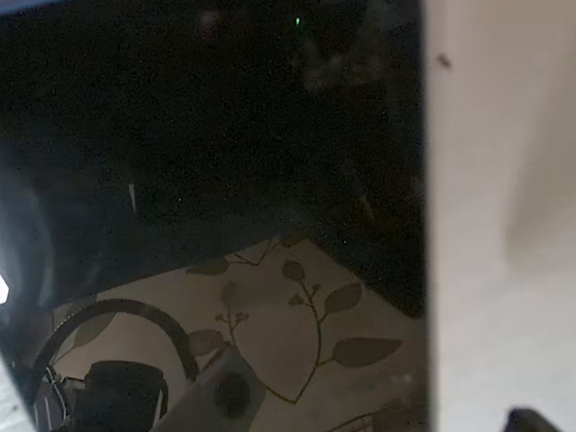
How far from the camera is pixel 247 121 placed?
0.087 m

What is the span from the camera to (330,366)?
0.119 metres

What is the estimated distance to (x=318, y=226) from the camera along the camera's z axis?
10.1 centimetres

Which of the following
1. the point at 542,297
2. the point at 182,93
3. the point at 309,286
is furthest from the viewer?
the point at 542,297

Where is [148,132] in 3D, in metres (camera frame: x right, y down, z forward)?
(-0.020, -0.011, 0.084)

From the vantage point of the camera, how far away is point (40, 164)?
0.271 ft

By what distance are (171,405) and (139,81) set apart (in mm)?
61

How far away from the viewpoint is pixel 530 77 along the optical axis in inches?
4.08

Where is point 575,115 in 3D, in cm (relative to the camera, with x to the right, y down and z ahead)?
(4.8, -1.7, 11.0)

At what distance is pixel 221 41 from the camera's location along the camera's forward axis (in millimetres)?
80

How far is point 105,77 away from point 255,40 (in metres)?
0.021

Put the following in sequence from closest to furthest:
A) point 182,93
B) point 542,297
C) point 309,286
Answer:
point 182,93
point 309,286
point 542,297

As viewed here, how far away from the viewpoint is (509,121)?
0.108m

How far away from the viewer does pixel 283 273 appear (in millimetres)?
104

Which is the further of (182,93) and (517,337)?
(517,337)

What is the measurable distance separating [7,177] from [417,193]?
0.063 meters

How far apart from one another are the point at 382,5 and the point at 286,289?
4.7 cm

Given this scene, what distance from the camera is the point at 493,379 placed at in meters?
0.143

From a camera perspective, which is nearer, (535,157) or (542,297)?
(535,157)

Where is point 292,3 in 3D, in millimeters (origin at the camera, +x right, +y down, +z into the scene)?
(0, -27, 79)

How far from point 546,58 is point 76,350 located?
0.090 meters

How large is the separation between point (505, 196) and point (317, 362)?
0.044m
